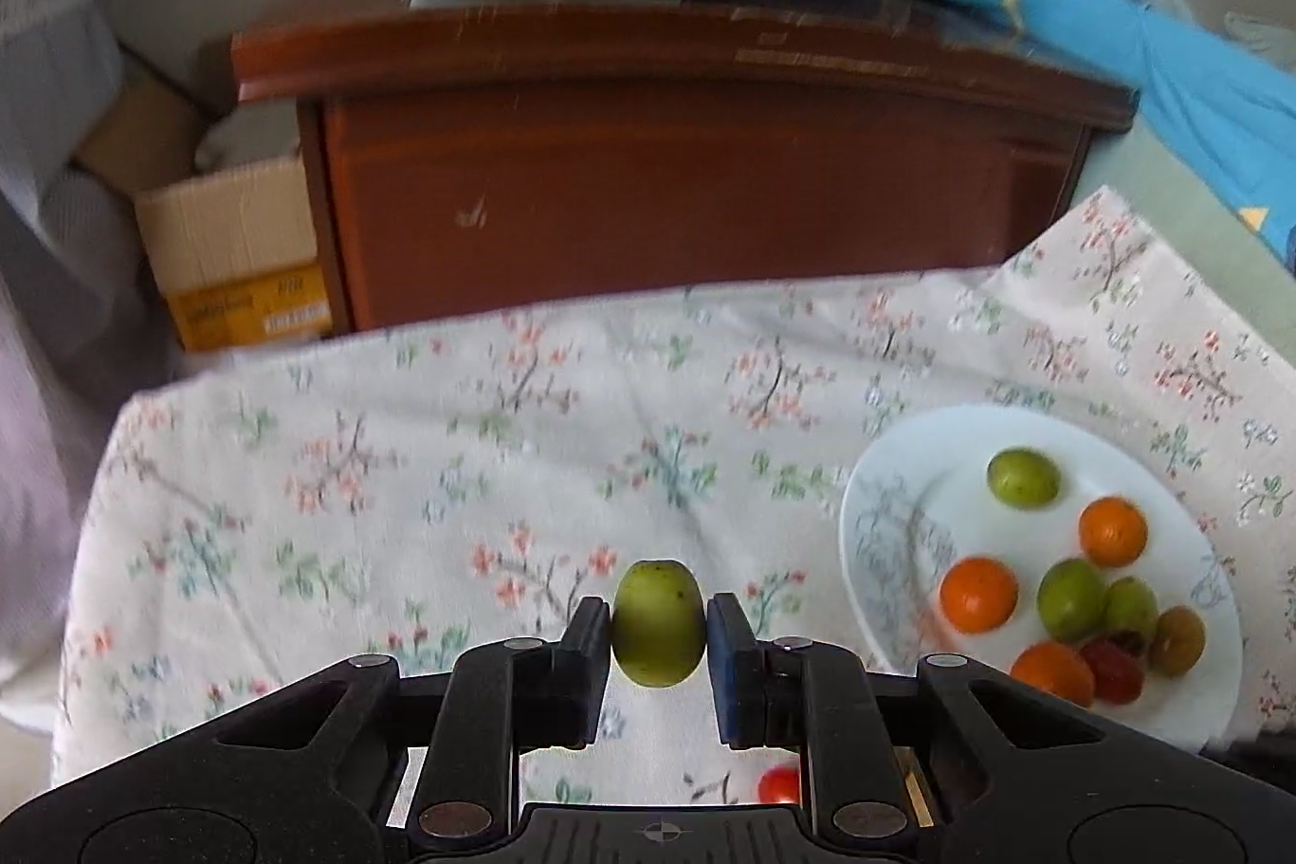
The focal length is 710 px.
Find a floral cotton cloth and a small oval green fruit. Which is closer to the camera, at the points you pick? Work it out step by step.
Floral cotton cloth: pixel (436, 452), depth ~ 29.5 cm
Small oval green fruit: pixel (661, 622), depth ~ 15.2 cm
Compare the depths: 15.2 < 29.5
Closer: small oval green fruit
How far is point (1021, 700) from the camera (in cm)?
8.7
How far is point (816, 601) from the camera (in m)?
0.261
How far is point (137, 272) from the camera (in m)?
0.369
